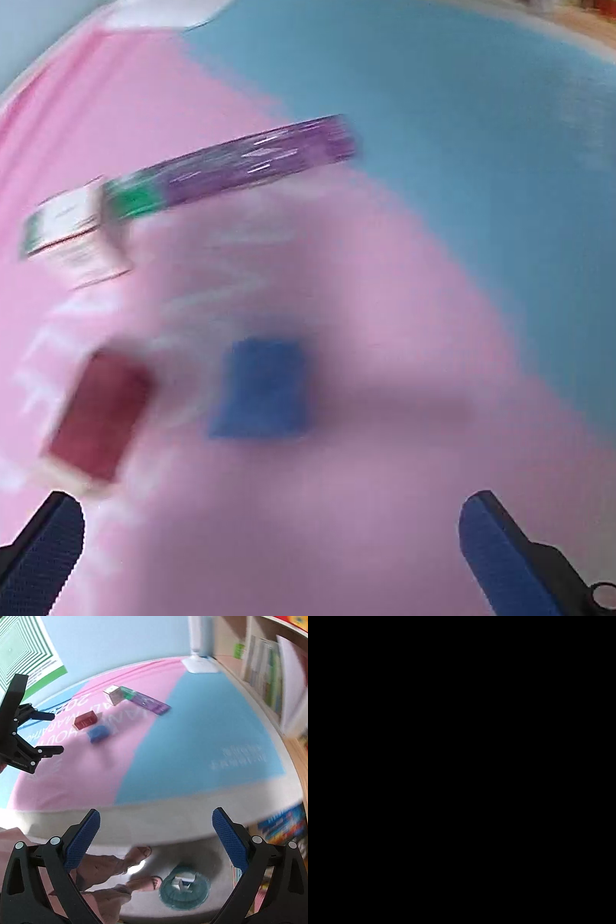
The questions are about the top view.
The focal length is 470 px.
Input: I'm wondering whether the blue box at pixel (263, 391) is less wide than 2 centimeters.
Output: Nope.
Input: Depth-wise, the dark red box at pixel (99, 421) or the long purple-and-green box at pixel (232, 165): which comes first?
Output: dark red box
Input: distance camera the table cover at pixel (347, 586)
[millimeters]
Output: 176
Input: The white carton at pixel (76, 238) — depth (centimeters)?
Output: 20.7
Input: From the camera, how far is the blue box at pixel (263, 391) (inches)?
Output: 7.4
